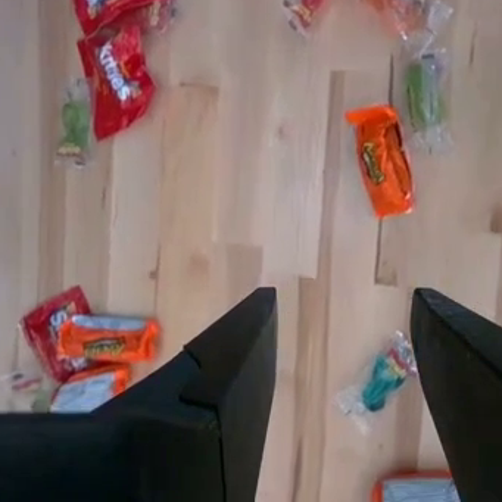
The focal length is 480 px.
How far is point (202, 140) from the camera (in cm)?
37.8
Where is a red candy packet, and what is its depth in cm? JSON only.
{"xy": [112, 53], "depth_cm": 37.0}
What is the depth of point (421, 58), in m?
0.336
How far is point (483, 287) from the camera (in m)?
0.342
